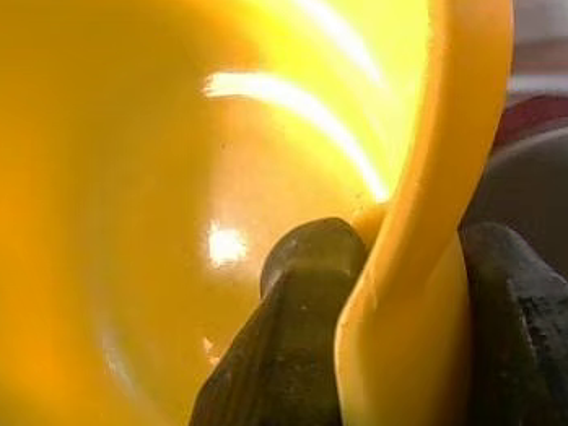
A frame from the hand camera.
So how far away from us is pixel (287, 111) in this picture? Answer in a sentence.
The distance between the lens and pixel (287, 111) is 11.6 cm.
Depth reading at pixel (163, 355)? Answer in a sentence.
Pixel (163, 355) sits 14.5 cm from the camera.
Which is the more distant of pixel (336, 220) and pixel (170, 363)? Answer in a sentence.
Out of pixel (336, 220) and pixel (170, 363), the one further from the camera is pixel (170, 363).
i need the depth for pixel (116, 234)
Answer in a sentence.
From the lens, pixel (116, 234) is about 14.6 cm away.
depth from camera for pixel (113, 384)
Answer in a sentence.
The photo places pixel (113, 384) at a depth of 15.2 cm.
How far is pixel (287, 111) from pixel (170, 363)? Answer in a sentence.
The distance from pixel (287, 111) to pixel (170, 363) is 6.3 cm.
